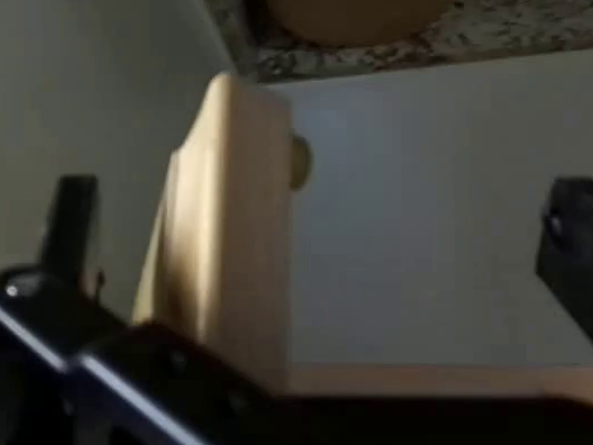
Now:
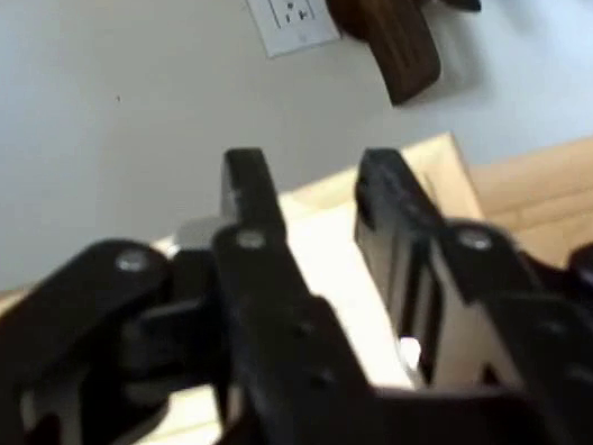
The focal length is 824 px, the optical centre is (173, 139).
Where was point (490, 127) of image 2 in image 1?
out of view
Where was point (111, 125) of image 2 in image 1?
[483, 214]
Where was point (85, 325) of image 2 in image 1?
on the gripper
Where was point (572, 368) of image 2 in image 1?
on the gripper
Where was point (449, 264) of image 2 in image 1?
on the gripper
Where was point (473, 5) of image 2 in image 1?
out of view
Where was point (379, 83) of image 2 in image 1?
out of view
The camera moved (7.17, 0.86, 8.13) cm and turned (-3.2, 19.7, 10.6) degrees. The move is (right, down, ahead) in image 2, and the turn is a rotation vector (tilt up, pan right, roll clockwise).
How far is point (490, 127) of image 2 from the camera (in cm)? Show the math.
Match in image 1: out of view, so can't triangulate
Depth by eye ≈ 69.6 cm
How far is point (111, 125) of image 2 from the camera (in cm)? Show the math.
Match in image 1: (483, 214)
Lens distortion: small
With the camera's turn undone = (483, 214) rotated by (3.2, -19.7, -10.6) degrees = (191, 135)
Parallax in x = 191 − 111 = 80 px
Pixels from centre = 191 − 173 = 18 px
Depth = (focal length × move right − pixels from centre × move ahead) ÷ parallax = (824 × 7.17 − 18 × 8.13) ÷ 80 = (5908.08 − 146.34) ÷ 80 = 5761.74 ÷ 80 = 72.0 cm
